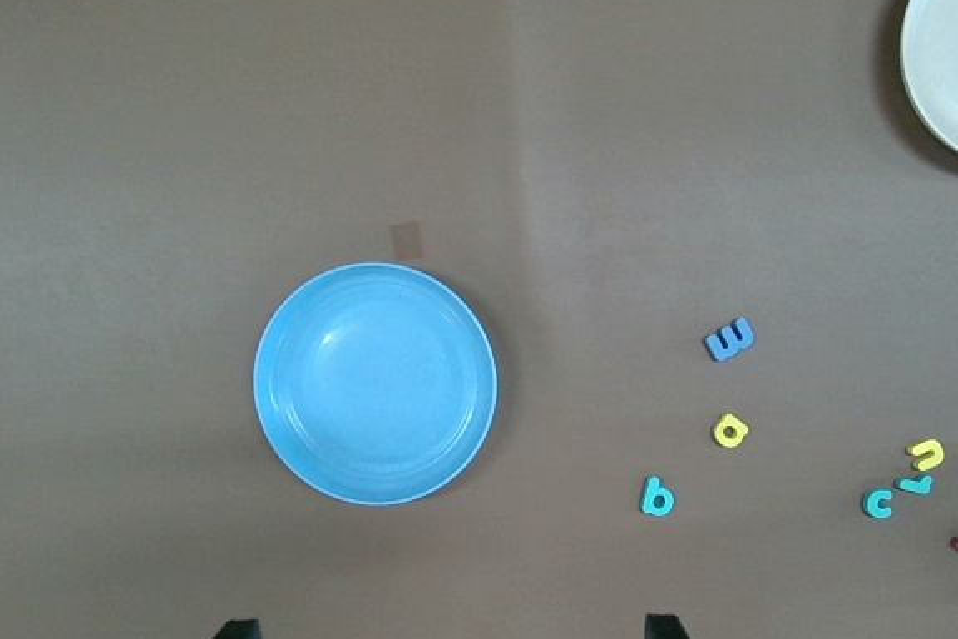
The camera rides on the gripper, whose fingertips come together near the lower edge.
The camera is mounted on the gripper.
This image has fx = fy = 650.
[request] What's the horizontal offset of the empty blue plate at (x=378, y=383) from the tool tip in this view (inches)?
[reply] 4in to the left to line up with the empty blue plate at (x=378, y=383).
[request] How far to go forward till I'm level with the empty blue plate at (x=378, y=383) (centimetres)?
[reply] Roughly 38cm.
